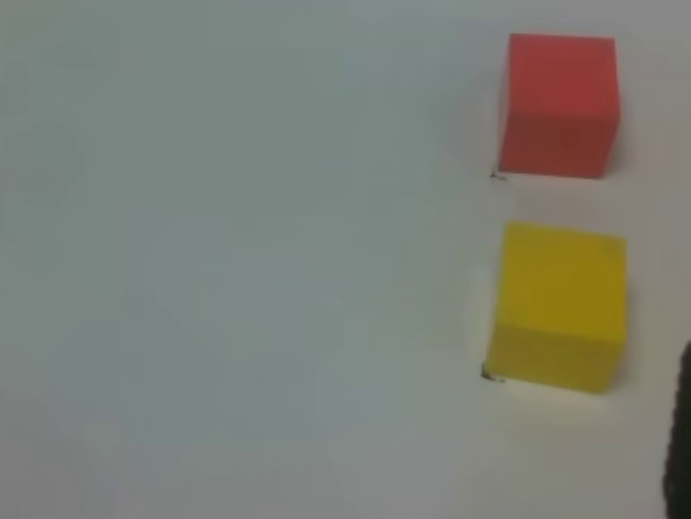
- Taking image rows numbered from the top, is the row of the red block at x=559, y=116 minus the row of the yellow cube at x=562, y=293 positive or negative?
= negative
- Reading the image line by line, starting at the top like a page of text, which of the red block at x=559, y=116 or the yellow cube at x=562, y=293 comes later?
= the yellow cube
- Scanning the photo from its right edge to its left, does the centre come before or after the red block at x=559, y=116?
= after
